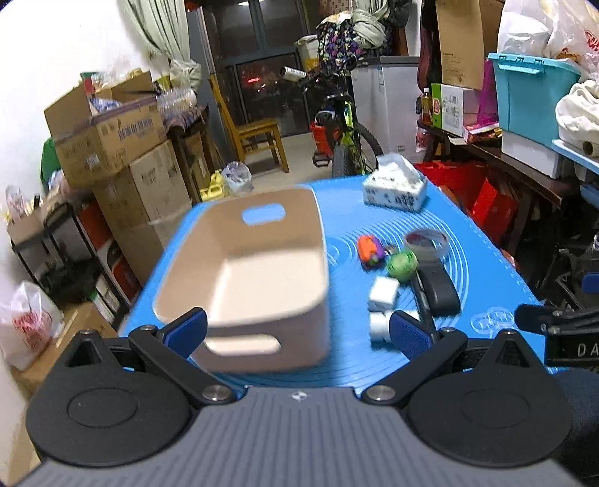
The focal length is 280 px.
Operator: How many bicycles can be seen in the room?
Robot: One bicycle
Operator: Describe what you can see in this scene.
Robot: A robot gripper faces a table with a bright blue covering, which holds an open beige bin, a tissue pack and a group of small items. The room around it is cluttered, with stacked cardboard boxes on the left and more boxes, bags and containers on the right. A bicycle and a wooden chair stand in the background.
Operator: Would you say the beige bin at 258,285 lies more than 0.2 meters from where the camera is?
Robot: yes
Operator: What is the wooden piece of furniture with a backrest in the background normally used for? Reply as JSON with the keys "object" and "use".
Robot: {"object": "chair", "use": "sitting on"}
